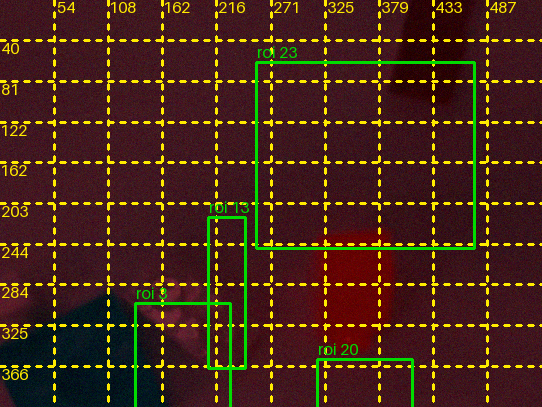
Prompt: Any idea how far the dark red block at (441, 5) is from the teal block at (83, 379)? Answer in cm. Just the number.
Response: 12.9

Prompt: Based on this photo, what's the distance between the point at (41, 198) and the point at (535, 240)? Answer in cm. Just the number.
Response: 12.3

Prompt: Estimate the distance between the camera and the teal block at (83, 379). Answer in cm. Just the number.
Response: 21.0

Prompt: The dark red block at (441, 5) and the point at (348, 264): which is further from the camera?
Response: dark red block at (441, 5)

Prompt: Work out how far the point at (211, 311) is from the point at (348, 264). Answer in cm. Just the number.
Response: 3.7

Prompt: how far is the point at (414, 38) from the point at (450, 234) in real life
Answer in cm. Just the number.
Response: 5.0

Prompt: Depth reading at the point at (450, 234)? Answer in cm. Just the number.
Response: 23.0

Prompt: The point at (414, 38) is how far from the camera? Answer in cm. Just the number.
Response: 23.4

